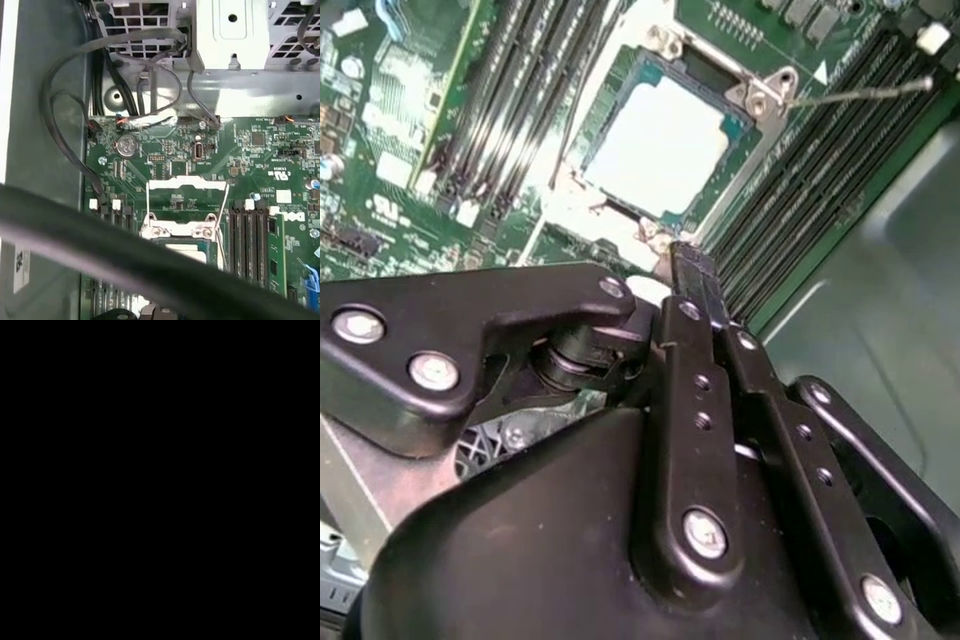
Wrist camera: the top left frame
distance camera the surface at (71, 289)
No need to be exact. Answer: 9in
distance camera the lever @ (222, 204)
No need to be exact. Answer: 10in
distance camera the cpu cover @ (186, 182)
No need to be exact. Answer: 10in
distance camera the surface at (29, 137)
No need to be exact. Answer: 6in
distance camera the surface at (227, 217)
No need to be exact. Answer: 10in
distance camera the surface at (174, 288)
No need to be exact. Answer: 3in
